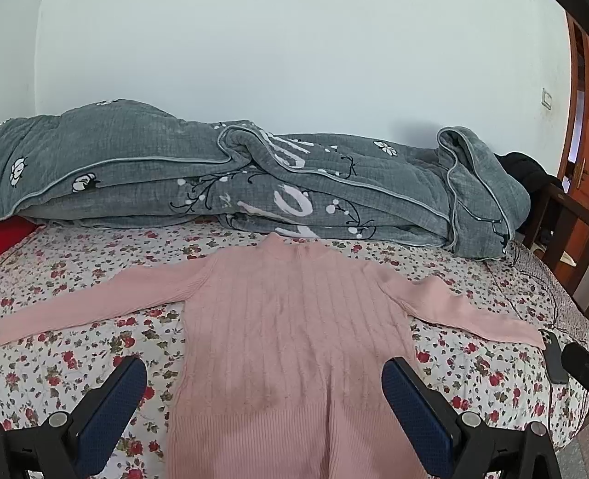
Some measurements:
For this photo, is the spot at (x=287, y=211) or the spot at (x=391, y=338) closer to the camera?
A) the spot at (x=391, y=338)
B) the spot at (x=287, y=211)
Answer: A
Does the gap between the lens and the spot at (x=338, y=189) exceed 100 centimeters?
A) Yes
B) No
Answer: B
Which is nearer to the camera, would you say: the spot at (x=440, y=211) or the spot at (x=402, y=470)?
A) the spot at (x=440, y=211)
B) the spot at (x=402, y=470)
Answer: B
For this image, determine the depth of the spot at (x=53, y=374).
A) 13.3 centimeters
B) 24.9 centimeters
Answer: B
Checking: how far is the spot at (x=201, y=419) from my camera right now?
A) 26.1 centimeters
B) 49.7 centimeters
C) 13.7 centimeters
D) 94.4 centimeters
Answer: A
